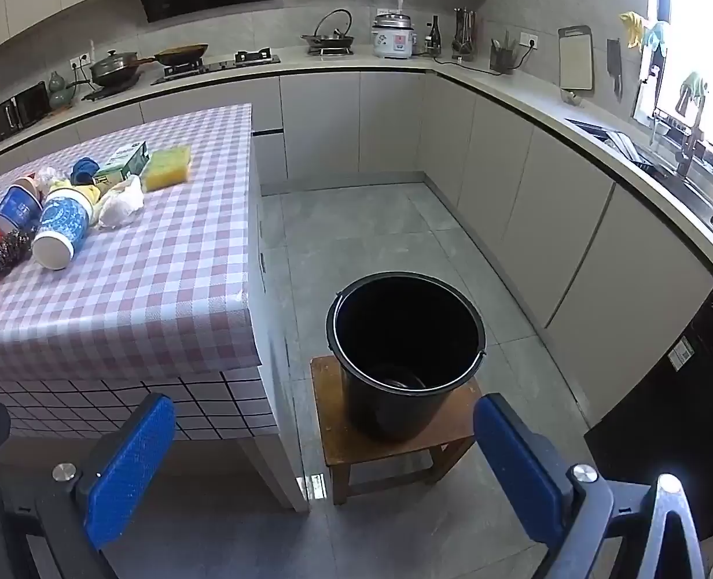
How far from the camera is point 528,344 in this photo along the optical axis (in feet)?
4.418

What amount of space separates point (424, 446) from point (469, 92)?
1539 millimetres

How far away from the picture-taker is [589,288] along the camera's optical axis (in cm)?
101.8

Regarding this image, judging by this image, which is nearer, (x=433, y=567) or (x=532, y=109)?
(x=433, y=567)

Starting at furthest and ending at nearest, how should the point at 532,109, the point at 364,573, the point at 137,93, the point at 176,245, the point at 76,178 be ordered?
1. the point at 137,93
2. the point at 532,109
3. the point at 364,573
4. the point at 76,178
5. the point at 176,245

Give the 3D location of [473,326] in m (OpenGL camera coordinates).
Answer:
(0.186, -0.058, -0.539)

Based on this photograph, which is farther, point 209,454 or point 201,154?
point 209,454

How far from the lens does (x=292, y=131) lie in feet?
6.024

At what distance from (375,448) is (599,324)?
2.881ft

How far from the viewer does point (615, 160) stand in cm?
78.2

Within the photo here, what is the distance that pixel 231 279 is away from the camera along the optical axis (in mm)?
294

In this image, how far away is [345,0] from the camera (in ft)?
5.757

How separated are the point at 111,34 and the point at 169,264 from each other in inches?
96.20

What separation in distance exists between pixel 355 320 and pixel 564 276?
938mm

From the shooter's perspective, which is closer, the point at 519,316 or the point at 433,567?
the point at 433,567

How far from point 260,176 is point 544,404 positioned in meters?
1.881

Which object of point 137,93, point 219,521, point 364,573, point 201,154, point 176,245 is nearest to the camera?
point 176,245

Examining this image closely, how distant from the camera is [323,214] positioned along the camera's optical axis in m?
1.960

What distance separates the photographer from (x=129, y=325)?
25.7cm

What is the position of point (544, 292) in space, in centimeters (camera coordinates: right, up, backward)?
(75.0, -1.0, -127.6)

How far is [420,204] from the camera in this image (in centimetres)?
208.0

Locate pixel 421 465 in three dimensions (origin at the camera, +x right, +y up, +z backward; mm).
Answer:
(209, -536, -982)

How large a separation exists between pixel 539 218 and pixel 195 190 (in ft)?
4.023
